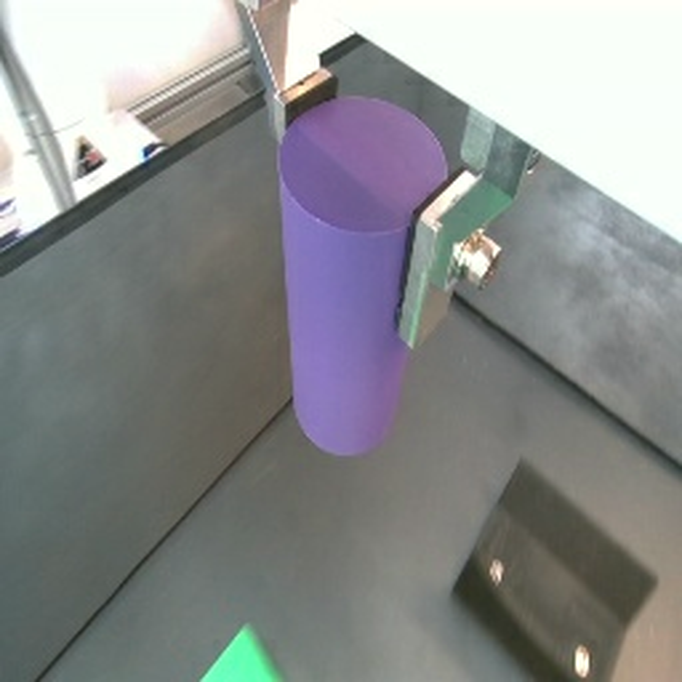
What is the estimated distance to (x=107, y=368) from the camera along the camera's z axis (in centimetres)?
35.0

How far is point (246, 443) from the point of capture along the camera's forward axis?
1.370ft

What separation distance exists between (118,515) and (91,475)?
3.5 centimetres

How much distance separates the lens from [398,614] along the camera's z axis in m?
0.351

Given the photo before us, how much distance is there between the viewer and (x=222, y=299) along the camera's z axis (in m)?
0.404

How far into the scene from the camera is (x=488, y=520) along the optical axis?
383 mm

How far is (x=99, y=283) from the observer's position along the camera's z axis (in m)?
0.346

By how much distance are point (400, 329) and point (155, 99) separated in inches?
32.81

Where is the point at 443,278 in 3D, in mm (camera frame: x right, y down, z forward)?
(31, -14, 115)

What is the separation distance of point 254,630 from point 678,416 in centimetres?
42.8

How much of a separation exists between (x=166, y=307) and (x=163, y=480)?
11.7cm

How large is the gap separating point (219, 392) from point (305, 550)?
5.38 inches

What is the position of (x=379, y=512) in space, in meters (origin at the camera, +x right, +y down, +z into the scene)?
(0.044, 0.119, 0.393)

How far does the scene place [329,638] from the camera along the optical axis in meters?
0.343

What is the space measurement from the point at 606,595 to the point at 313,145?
0.378 meters

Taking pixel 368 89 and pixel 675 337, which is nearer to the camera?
pixel 675 337

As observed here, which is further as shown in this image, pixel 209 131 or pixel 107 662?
pixel 209 131

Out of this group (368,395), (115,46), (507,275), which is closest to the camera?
(368,395)

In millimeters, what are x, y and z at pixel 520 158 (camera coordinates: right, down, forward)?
(42, -31, 93)

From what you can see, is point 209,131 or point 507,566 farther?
point 209,131

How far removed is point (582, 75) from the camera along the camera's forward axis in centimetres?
6.1

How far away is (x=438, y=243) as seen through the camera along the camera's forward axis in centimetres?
11.0

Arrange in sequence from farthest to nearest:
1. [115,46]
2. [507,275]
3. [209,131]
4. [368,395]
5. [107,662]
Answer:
[115,46] → [507,275] → [209,131] → [107,662] → [368,395]
